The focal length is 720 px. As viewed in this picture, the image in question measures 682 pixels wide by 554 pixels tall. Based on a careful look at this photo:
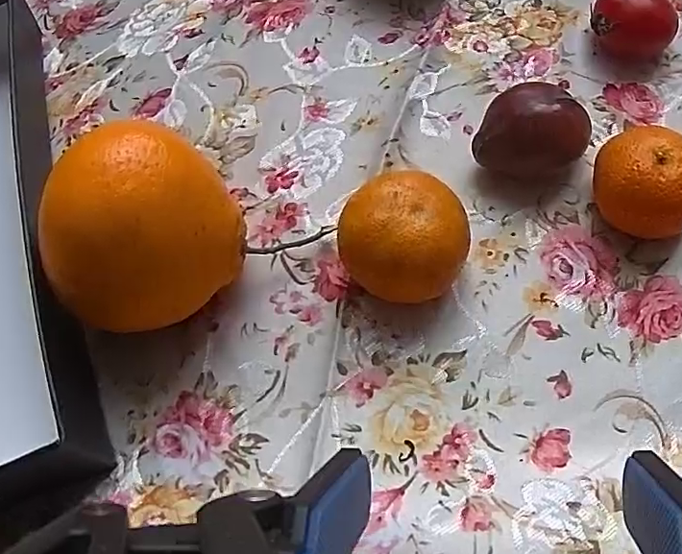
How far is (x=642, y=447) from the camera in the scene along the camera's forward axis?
20.5 cm

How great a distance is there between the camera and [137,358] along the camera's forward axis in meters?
0.242

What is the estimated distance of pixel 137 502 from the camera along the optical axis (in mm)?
212

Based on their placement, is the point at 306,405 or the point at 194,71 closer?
the point at 306,405

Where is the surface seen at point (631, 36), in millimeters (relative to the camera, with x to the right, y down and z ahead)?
(108, -94, 250)

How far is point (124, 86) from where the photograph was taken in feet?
0.960

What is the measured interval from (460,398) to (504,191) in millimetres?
76

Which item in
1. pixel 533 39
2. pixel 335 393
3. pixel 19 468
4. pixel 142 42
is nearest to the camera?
pixel 19 468

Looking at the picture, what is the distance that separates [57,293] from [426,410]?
0.122 m

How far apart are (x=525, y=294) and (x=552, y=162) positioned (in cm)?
4.6

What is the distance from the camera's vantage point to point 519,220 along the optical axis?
0.242 meters

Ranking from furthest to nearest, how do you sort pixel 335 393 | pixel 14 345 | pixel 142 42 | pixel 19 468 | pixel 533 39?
pixel 142 42 → pixel 533 39 → pixel 14 345 → pixel 335 393 → pixel 19 468

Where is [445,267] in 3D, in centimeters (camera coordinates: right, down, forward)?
(3.1, -0.3, 21.5)

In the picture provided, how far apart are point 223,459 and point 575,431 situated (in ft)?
0.363

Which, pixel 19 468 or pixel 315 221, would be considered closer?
pixel 19 468

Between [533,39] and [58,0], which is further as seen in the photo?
[58,0]

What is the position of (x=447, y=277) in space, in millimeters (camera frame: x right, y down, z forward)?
(32, 0, 218)

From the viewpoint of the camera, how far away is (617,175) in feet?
0.714

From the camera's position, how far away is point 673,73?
26.0 cm

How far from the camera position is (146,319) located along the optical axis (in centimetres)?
21.7

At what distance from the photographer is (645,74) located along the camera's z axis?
0.261m

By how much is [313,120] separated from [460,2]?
83mm

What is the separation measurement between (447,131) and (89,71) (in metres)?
0.163
